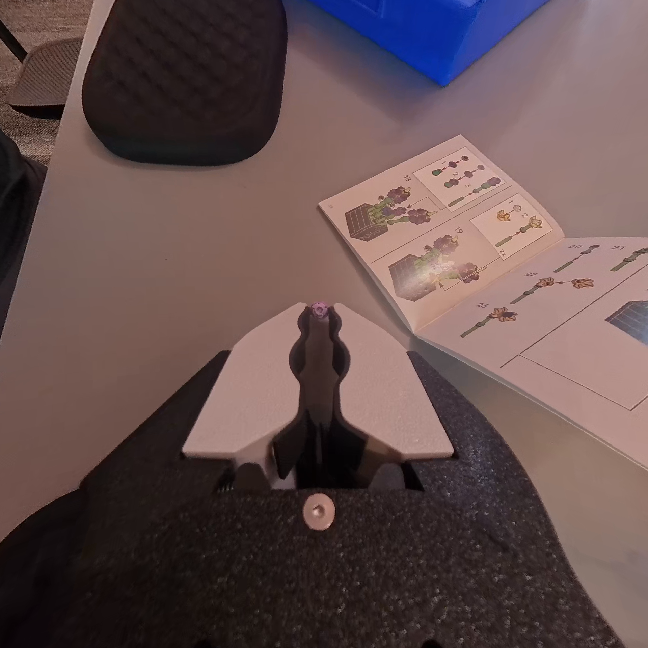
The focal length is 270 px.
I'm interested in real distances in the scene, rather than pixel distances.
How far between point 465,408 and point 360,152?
0.182m

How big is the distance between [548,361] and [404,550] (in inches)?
3.70

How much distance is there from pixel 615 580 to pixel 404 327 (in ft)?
0.473

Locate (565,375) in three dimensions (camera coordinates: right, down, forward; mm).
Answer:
(85, 18, 96)

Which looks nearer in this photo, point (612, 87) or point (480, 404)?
point (480, 404)

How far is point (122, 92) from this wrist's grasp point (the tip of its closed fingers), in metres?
0.192

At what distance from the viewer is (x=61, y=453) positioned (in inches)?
5.08

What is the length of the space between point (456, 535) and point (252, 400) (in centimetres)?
5.4

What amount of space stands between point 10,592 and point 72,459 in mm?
45

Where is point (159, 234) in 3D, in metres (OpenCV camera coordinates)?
(-0.100, -0.054, 0.165)

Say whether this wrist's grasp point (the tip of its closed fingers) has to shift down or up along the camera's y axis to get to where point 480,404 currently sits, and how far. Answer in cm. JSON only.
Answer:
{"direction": "down", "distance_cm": 5.0}

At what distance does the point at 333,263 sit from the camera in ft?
0.536

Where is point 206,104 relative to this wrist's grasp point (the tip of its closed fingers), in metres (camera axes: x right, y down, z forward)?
(-0.075, -0.134, 0.031)

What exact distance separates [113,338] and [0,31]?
4.152 ft

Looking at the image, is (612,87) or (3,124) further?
(3,124)

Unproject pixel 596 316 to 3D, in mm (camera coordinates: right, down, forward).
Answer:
(111, -3, 111)

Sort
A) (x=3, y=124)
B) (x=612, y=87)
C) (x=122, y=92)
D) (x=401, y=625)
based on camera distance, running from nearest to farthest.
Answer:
1. (x=401, y=625)
2. (x=122, y=92)
3. (x=612, y=87)
4. (x=3, y=124)

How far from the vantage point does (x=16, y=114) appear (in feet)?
3.643

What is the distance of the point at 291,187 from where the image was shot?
0.585 ft

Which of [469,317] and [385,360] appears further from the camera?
[469,317]

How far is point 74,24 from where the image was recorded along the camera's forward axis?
50.56 inches

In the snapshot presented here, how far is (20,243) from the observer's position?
0.172 m

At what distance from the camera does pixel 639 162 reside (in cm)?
19.3

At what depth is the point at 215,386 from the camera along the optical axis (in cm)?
8.1

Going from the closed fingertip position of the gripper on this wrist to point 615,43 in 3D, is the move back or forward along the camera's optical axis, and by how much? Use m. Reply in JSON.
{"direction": "forward", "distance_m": 0.087}

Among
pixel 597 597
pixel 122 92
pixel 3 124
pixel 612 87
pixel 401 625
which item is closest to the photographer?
pixel 401 625

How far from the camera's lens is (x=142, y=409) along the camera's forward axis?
0.136 metres
